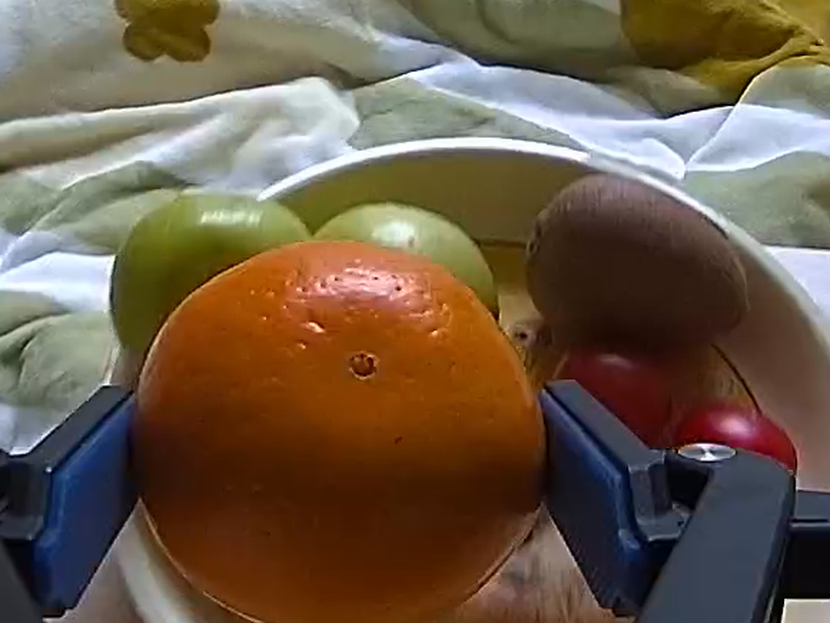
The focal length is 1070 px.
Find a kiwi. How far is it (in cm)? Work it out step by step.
Pixel: (623, 265)
Edges: (631, 348), (642, 185)
Size in the image = √((642 − 631)² + (348 − 185)²) = 163 px
Actual size ≈ 4.3 cm
Depth = focal length × actual size ÷ size in the image = 1070 × 4.3 ÷ 163 = 28.2 cm
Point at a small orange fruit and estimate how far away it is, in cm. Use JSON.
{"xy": [337, 420], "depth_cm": 12.1}
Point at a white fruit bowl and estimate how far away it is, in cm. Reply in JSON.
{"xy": [487, 188], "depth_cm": 31.4}
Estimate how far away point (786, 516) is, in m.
0.089
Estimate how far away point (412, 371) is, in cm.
12.5
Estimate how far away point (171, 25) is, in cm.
64.3
